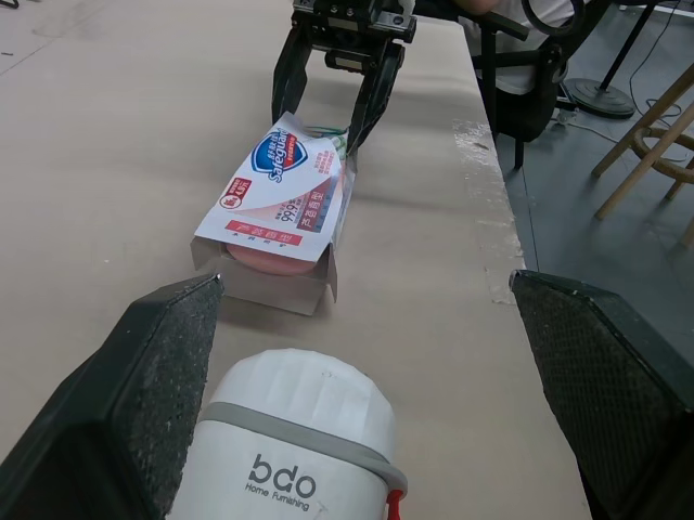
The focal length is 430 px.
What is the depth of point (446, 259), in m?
0.242
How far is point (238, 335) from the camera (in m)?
0.194
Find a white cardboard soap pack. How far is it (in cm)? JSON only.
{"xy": [283, 203], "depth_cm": 20.3}
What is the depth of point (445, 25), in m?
0.520
